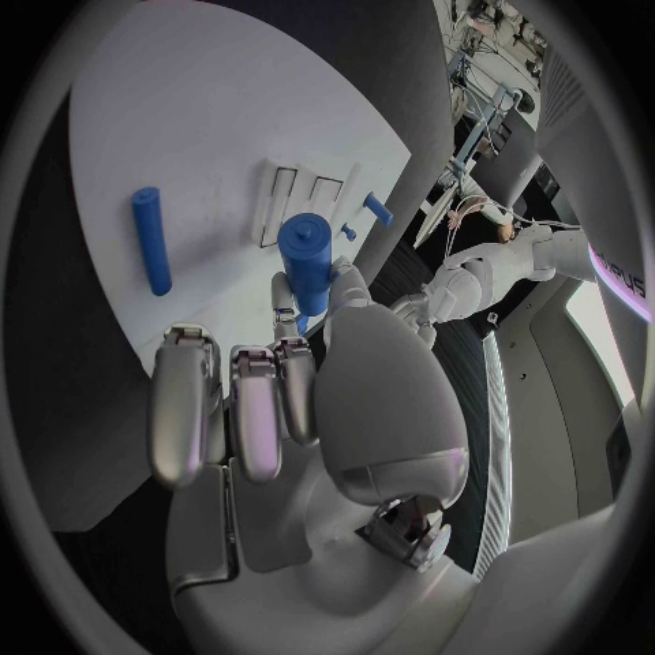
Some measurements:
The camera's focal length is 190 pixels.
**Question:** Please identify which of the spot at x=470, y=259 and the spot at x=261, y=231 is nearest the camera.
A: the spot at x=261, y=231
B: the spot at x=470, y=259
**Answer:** A

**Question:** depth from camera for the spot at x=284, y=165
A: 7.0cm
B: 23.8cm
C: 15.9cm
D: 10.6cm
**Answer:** D

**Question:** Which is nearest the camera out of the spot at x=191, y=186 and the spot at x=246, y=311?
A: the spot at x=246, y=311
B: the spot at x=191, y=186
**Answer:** B

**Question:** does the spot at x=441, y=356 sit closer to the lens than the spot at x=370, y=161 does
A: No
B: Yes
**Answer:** A

